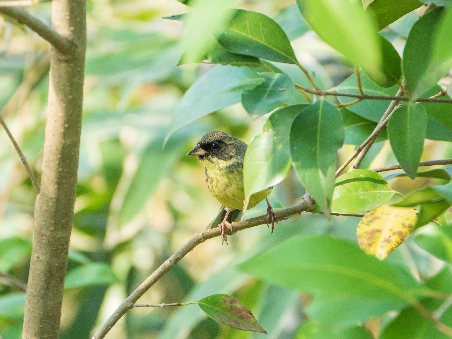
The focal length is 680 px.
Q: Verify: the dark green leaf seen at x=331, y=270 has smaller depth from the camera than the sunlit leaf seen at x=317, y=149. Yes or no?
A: yes
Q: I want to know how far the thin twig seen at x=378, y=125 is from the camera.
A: about 52.3 cm
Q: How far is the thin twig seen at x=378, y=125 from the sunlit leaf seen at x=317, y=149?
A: about 9.6 cm
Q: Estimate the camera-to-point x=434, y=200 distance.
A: about 42.0 cm
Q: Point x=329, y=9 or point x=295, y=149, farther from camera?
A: point x=295, y=149
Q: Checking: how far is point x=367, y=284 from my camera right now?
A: about 36.6 cm
